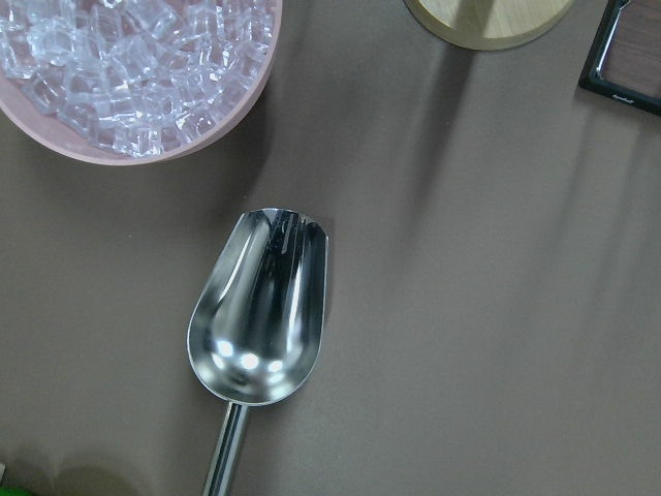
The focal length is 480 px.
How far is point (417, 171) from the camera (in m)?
0.384
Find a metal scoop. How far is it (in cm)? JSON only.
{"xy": [255, 324], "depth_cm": 36.3}
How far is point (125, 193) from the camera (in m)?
0.392
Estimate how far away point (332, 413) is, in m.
0.391
